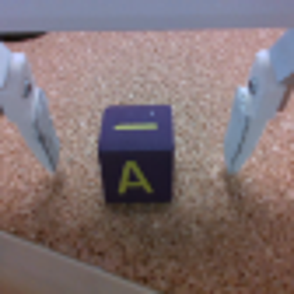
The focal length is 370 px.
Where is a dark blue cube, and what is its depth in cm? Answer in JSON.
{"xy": [138, 152], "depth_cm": 16.2}
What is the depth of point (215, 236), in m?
0.168
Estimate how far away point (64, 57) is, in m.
0.299
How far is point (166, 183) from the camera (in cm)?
17.4
